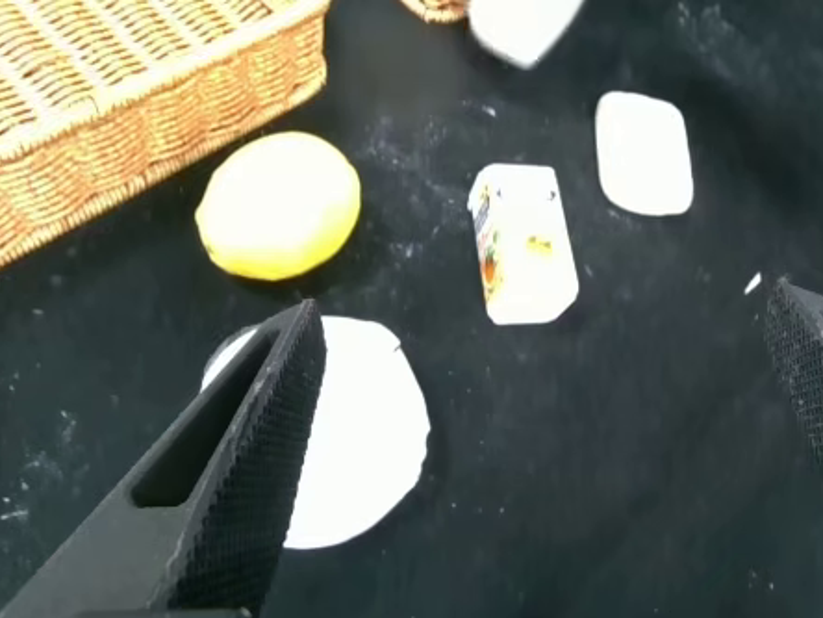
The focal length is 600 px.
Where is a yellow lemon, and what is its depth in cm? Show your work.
Position in the image: (278, 206)
Edge pixels: (204, 244), (354, 168)
Size in pixels = √((354 - 204)² + (244 - 168)²) = 168 px
Actual size ≈ 7.9 cm
Depth = focal length × actual size / size in pixels = 600 × 7.9 / 168 = 28.2 cm
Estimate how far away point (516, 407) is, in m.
0.324
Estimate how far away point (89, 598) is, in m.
0.063
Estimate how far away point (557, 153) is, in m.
0.396
